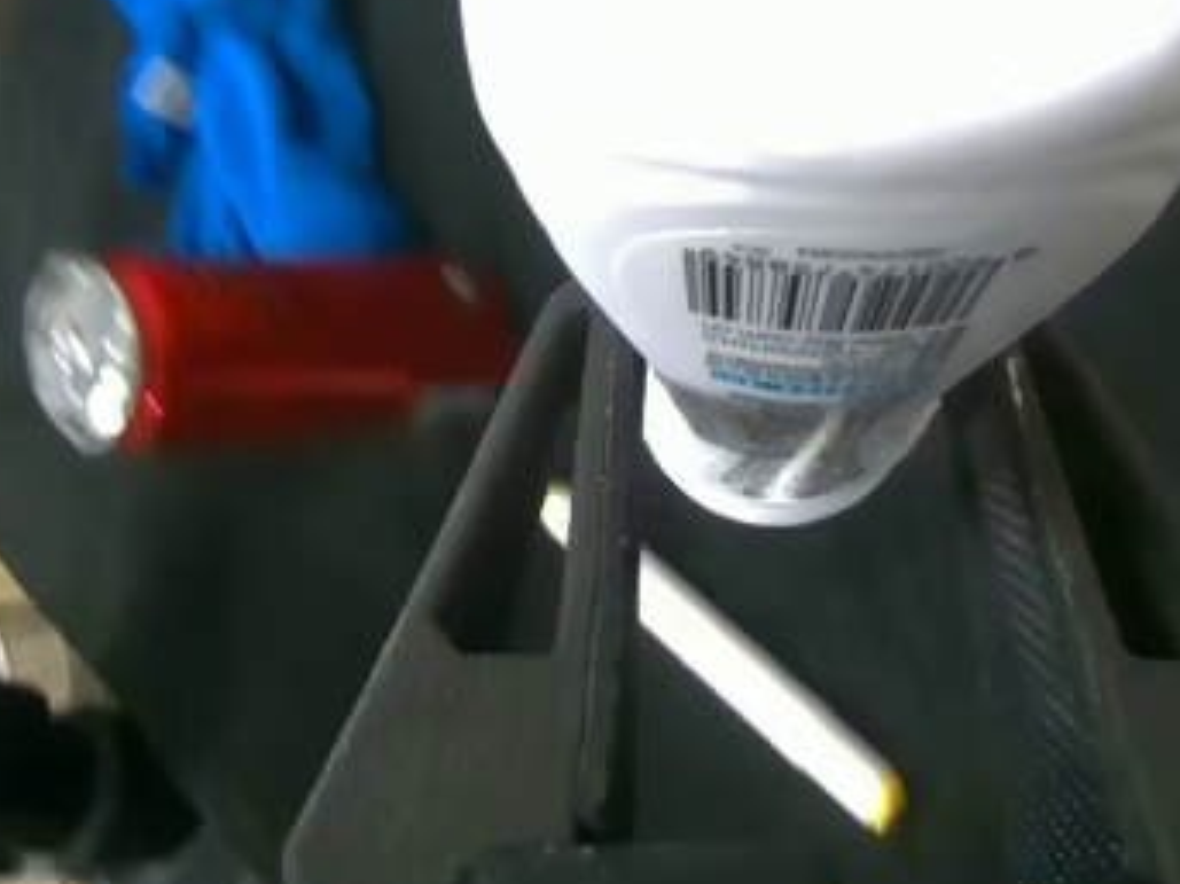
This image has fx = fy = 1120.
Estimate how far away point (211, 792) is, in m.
0.542
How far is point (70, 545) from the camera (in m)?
0.613
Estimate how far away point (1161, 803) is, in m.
0.066
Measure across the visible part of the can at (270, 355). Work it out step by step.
Actual size ≈ 5.2 cm
Opposite edges: (270, 266), (270, 438)
Size in the image = 438 - 266 = 172 px
